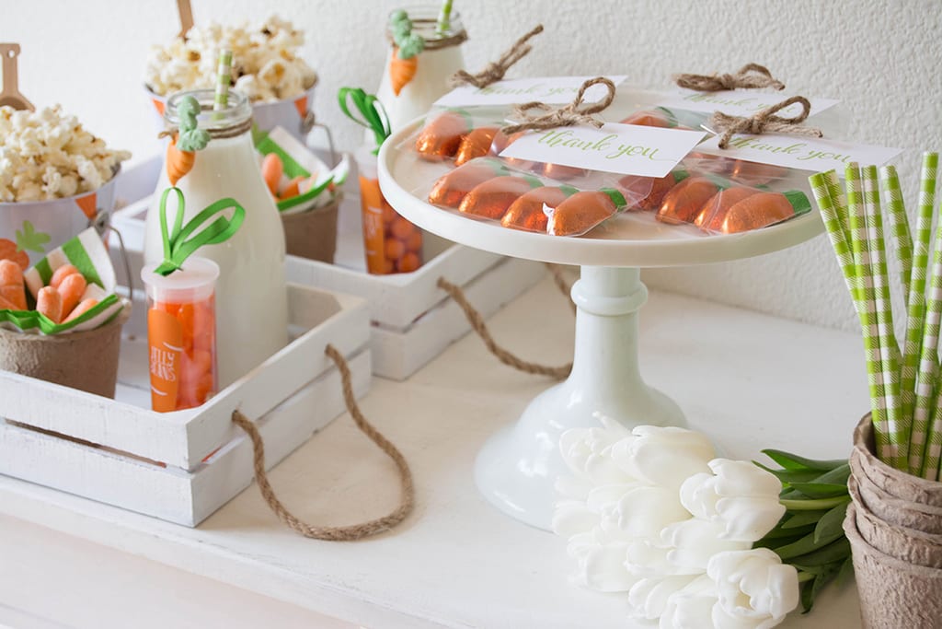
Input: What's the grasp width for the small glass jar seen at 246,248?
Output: 8.6 centimetres, roughly.
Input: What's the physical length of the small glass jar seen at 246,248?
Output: 17.5 centimetres or so.
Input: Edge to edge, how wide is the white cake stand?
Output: Maybe 24.6 centimetres.
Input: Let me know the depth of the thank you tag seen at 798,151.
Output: 102.5 centimetres.
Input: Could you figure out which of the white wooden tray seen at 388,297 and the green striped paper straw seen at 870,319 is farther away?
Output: The white wooden tray is further.
